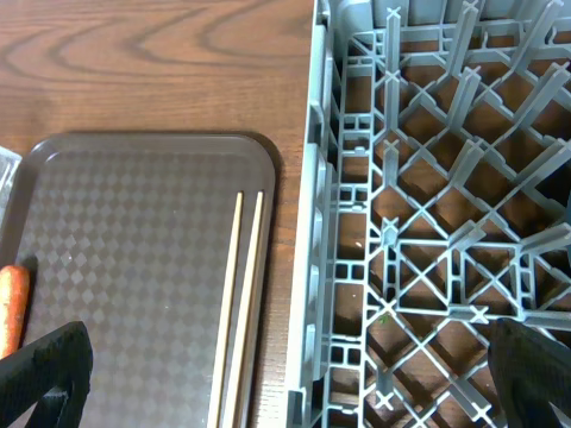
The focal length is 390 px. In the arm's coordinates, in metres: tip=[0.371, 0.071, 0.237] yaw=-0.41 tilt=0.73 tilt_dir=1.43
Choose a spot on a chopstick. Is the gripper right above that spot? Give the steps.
Chopstick: pixel (221, 344)
Going straight down, the gripper lands at: (359, 329)
Offset right in the picture: about -0.122 m
Offset up in the picture: about -0.015 m
Picture right, in the arm's axes = (cos(yaw), sin(yaw)) = (cos(-0.41), sin(-0.41)) = (0.917, -0.399)
Picture up, in the arm's axes = (-sin(yaw), cos(yaw)) = (0.399, 0.917)
Move = offset right * picture right + offset up * picture up = -0.122 * (0.917, -0.399) + (-0.015) * (0.399, 0.917) = (-0.118, 0.035) m
New position = tip + move = (0.371, 0.071) + (-0.118, 0.035) = (0.253, 0.106) m
Distance to move = sqrt((-0.118)^2 + 0.035^2) = 0.123 m
Lined up (within 0.02 m)? 0.123 >= 0.02, so no
